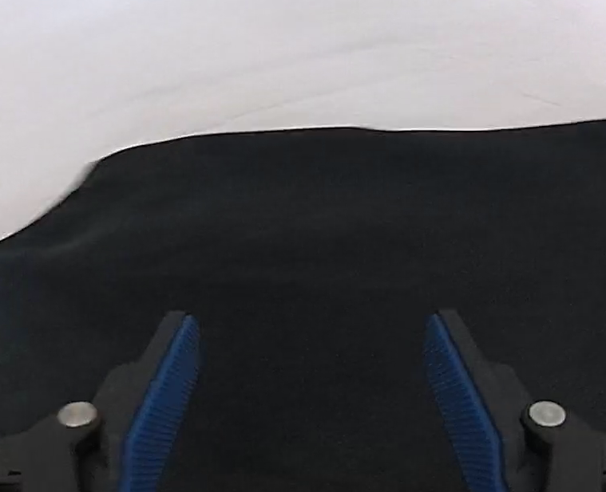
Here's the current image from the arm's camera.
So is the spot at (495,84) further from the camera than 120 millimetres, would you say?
yes
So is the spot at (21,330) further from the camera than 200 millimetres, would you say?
no
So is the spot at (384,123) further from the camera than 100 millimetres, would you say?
yes
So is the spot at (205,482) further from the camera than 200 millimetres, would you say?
no
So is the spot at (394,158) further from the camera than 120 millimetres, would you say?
yes
